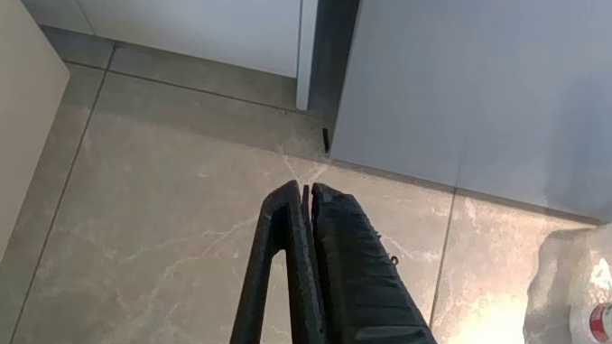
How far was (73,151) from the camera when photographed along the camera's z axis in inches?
32.30

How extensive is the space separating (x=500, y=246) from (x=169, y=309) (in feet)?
1.49

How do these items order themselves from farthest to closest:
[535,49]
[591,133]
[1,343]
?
[1,343], [591,133], [535,49]

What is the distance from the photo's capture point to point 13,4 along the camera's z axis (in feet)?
2.19

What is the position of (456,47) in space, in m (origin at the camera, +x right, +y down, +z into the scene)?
(0.129, -0.106, 0.526)

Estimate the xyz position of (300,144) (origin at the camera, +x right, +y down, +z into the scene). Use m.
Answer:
(-0.010, -0.037, 0.836)

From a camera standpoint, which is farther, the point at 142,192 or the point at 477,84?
the point at 142,192

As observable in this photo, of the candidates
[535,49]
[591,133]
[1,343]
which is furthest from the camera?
[1,343]

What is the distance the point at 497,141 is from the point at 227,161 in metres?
0.36

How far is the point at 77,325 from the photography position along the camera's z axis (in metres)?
0.75

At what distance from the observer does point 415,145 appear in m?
0.72

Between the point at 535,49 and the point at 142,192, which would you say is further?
the point at 142,192

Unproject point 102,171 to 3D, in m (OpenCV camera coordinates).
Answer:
(-0.291, -0.001, 0.814)

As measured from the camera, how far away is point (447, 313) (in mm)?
770

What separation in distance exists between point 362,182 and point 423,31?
1.105ft

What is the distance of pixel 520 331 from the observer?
76.6cm

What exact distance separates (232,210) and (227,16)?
260 millimetres

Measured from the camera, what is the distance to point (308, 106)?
83.7cm

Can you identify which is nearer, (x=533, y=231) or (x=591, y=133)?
(x=591, y=133)

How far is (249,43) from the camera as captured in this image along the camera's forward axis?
2.422ft

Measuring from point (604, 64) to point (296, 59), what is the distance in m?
0.36

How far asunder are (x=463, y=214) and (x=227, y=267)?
0.33 metres

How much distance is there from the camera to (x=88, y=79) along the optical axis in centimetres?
85.2
